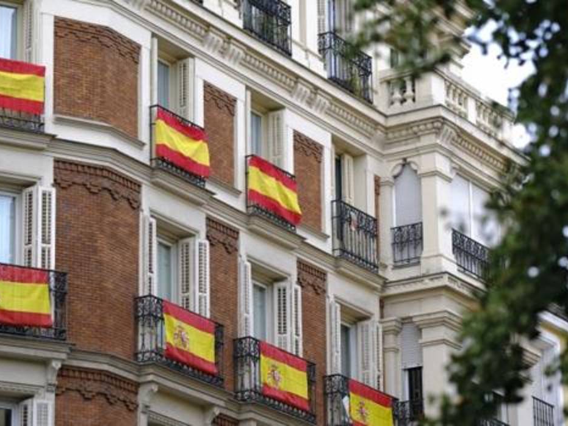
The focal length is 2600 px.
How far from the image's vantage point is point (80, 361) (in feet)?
149

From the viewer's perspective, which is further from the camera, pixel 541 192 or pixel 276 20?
pixel 276 20

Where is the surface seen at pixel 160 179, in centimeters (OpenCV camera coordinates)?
(-227, -61, 4787)

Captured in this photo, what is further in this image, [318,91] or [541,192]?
[318,91]

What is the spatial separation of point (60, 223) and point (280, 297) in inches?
276

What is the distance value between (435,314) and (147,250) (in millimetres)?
8729

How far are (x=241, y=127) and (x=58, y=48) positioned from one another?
18.2 feet

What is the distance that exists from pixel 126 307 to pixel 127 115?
12.1 ft

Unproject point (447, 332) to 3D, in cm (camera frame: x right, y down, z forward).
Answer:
(340, 248, 5411)

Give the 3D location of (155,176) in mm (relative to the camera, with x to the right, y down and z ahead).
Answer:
(-2354, -678, 47771)

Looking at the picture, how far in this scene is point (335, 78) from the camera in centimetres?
5460

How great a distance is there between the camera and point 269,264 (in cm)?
5116

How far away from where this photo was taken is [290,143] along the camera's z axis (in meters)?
52.8

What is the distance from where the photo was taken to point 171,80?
4999 cm

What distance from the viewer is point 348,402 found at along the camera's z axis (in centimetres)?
5223

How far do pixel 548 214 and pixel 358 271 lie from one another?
83.4 feet

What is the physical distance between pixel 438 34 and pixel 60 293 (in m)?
12.7

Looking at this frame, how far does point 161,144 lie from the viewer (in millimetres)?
48021

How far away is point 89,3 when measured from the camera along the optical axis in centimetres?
4745

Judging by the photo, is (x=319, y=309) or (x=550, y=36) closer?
(x=550, y=36)

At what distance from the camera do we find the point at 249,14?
170 ft
